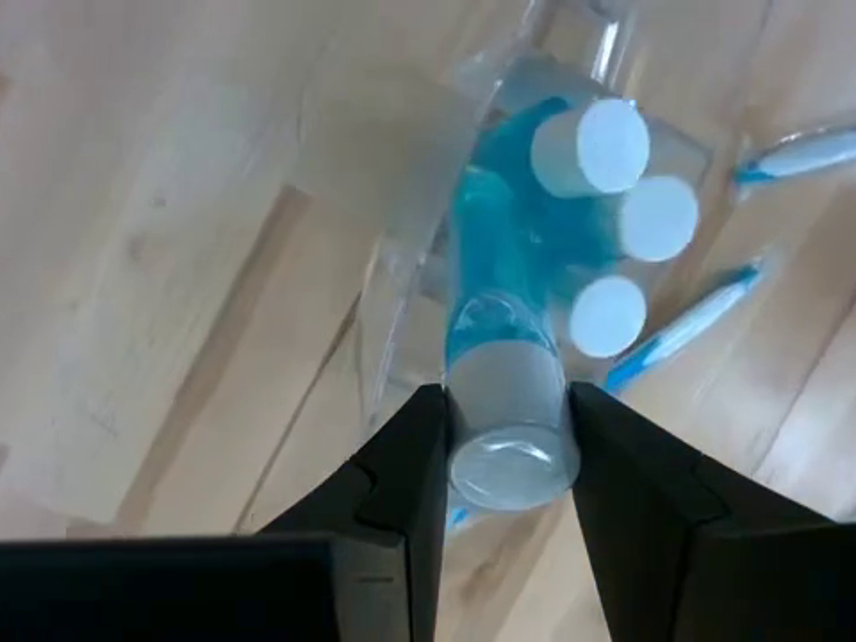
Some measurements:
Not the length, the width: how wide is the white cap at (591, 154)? ~2.1 cm
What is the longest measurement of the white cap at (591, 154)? ~2.9 cm
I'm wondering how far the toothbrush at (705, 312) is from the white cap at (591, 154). ~15.6 cm
